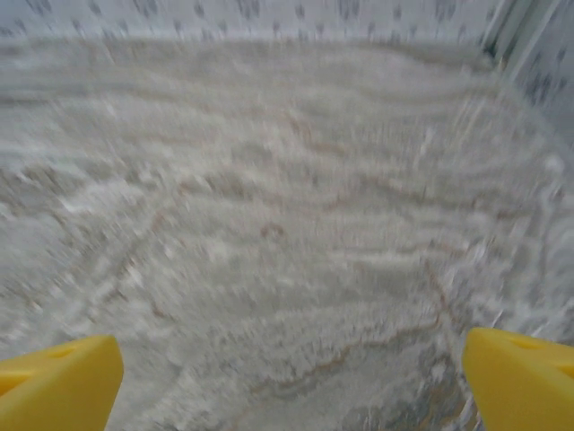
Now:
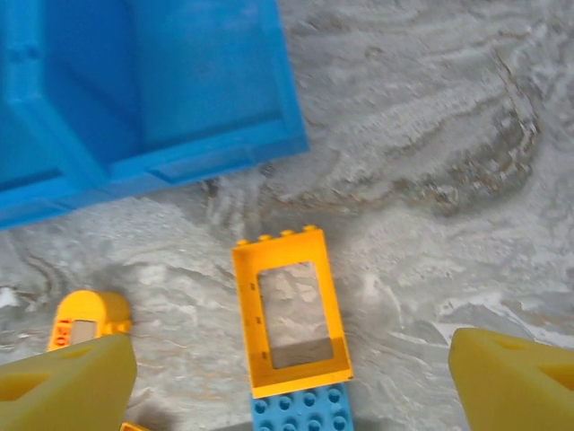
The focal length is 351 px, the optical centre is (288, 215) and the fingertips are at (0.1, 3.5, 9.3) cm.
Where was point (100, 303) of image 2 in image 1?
out of view
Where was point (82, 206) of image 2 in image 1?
out of view
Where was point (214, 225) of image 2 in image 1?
out of view
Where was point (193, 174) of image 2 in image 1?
out of view
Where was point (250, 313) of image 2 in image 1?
out of view
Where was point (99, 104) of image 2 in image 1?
out of view
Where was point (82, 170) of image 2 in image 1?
out of view
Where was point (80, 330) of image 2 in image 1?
out of view
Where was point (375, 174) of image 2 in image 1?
[224, 425]
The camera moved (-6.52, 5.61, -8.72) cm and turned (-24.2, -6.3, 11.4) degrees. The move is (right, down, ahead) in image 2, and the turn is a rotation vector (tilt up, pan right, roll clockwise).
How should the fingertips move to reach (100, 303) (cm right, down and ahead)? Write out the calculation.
Match in image 1: out of view, so can't triangulate
Depth by eye ≈ 24.7 cm
Right of the camera = (x − centre x) × depth / focal length = (100 − 288) × 24.7 / 351 = -13.2 cm
Down from the camera = (y − centre y) × depth / focal length = (303 − 215) × 24.7 / 351 = 6.2 cm
Offset = (right, down, depth) − fingertips = (-13.2, 6.2, 24.7) − (0.1, 3.5, 9.3) = (-13.3, 2.7, 15.4) cm
Between the fingers? no
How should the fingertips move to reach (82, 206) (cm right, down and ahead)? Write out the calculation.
Match in image 1: out of view, so can't triangulate
Depth by eye ≈ 27.0 cm
Right of the camera ≈ -16.0 cm
Down from the camera ≈ -0.8 cm
Offset = (right, down, depth) − fingertips = (-16.0, -0.8, 27.0) − (0.1, 3.5, 9.3) = (-16.1, -4.3, 17.7) cm
Between the fingers? no
